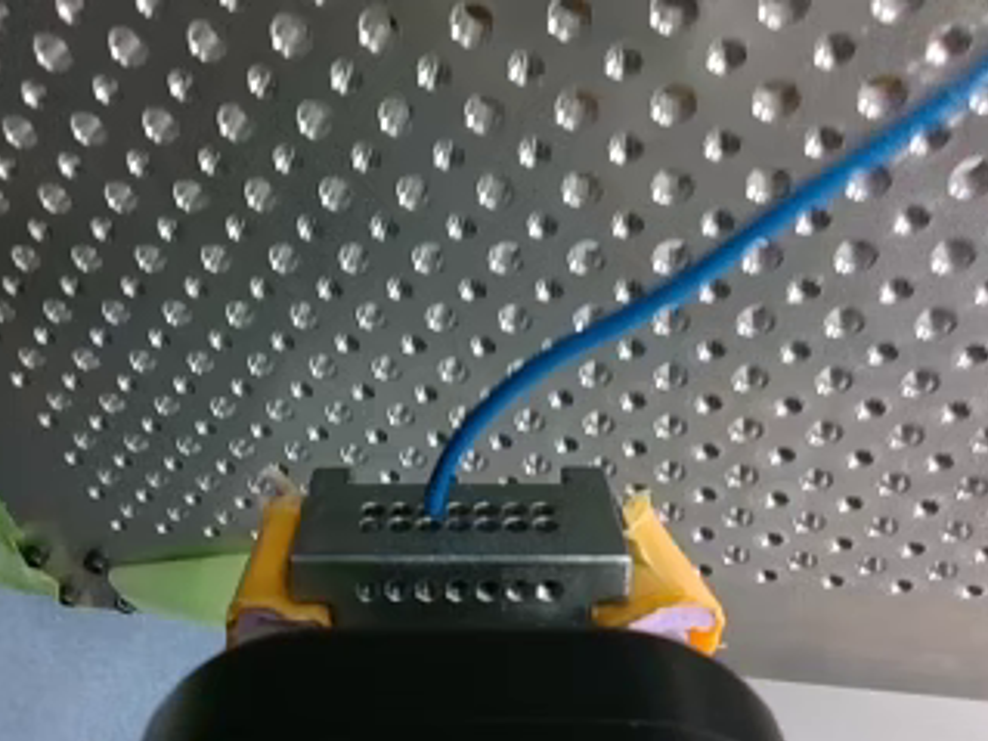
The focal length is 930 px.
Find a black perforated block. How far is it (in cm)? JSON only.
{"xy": [463, 537], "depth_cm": 11.8}
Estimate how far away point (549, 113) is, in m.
0.21
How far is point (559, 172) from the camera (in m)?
0.22
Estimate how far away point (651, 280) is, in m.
0.23
